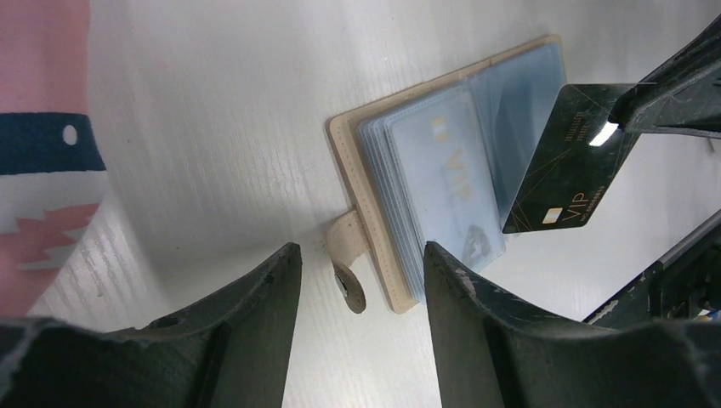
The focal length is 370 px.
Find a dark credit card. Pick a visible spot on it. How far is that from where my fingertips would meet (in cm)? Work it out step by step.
Where the fingertips would meet: at (361, 251), depth ≈ 14.9 cm
Dark credit card: at (584, 146), depth ≈ 17.2 cm
Ahead = object depth - fingertip depth = 17.2 - 14.9 = 2.3 cm
Right of the fingertips ≈ 10.5 cm
Down from the fingertips ≈ -4.6 cm
Total distance = sqrt(ahead^2 + right^2 + down^2) = sqrt(2.3^2 + 10.5^2 + (-4.6)^2) = 11.7 cm
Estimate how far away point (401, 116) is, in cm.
15.9
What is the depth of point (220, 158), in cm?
13.8
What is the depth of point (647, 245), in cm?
32.0
